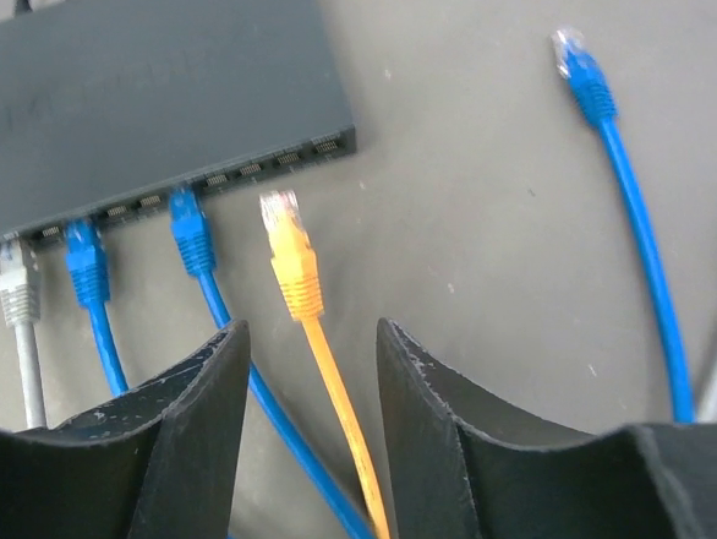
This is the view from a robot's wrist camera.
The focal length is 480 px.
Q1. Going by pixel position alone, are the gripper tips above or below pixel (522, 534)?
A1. above

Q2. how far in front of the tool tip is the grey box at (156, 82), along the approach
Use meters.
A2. 0.100 meters

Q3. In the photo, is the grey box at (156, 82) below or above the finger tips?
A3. above

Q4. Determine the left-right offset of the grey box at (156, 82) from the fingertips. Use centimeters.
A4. left by 6.4 centimeters

